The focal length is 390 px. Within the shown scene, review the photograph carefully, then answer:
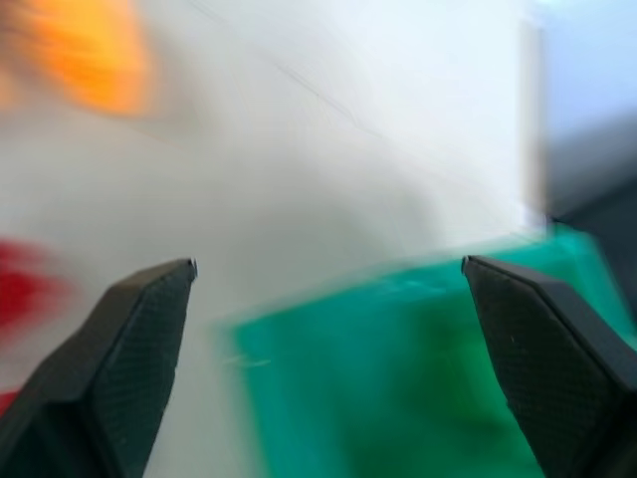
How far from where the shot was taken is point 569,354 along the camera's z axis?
0.209ft

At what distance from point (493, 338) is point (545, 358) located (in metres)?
0.02

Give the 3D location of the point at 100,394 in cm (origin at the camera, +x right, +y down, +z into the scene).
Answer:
(-3.2, 2.3, 5.8)

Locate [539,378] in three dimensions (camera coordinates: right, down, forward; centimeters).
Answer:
(4.2, 2.6, 7.2)

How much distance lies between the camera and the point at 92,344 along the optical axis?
62 mm

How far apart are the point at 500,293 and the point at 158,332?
0.07m

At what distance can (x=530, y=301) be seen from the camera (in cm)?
7.3

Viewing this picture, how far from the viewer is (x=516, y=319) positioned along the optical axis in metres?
0.08

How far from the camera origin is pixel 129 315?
0.222 feet

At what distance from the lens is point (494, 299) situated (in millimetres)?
87

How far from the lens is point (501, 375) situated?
0.283 feet

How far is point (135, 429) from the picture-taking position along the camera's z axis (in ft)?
0.22

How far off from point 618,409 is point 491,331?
1.32 inches

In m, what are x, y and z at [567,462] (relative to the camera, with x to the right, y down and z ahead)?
(0.043, 0.038, 0.066)

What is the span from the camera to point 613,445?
2.35 inches
